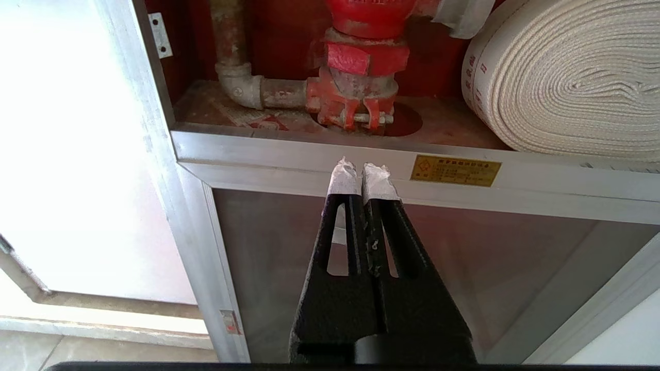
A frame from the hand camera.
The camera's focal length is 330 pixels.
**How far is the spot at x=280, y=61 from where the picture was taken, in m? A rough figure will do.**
0.47 meters.

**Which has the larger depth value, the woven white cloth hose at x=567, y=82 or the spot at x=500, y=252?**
The spot at x=500, y=252.

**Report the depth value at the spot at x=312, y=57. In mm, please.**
462 millimeters.

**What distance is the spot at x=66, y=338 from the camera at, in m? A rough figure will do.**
1.11 meters.

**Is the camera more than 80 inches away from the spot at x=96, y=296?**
No.

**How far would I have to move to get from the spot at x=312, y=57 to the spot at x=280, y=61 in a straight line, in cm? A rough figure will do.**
5 centimeters.

